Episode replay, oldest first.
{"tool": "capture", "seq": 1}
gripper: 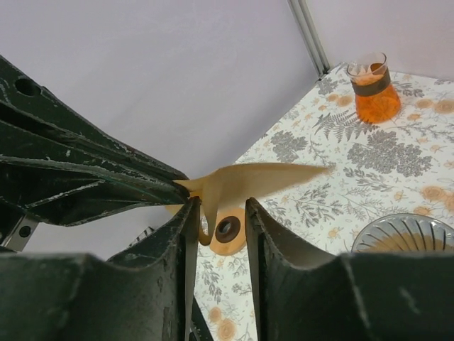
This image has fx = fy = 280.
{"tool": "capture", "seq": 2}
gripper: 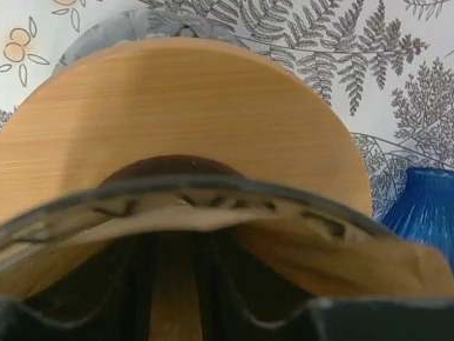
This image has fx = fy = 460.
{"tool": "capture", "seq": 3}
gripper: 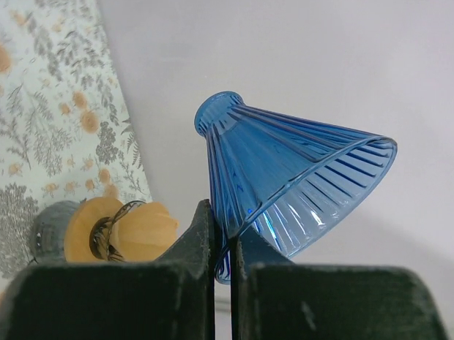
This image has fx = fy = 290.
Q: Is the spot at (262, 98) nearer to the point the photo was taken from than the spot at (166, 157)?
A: Yes.
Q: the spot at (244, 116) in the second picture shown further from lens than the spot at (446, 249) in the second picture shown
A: No.
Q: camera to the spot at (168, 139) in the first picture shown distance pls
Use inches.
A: 29.4 in.
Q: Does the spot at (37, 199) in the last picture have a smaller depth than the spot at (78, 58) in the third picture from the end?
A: Yes.
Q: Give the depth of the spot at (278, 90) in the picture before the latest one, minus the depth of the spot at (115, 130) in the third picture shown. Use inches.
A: -18.4 in.
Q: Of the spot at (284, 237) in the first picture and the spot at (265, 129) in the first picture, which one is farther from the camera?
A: The spot at (265, 129) in the first picture.
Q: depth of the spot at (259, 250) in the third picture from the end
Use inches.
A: 3.5 in.
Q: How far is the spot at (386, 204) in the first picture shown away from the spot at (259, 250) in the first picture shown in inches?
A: 19.3 in.
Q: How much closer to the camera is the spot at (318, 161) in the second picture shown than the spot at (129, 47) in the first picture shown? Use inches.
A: 18.6 in.
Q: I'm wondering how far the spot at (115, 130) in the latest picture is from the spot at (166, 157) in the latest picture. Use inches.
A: 4.9 in.
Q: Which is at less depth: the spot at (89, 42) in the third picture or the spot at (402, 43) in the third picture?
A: The spot at (402, 43) in the third picture.
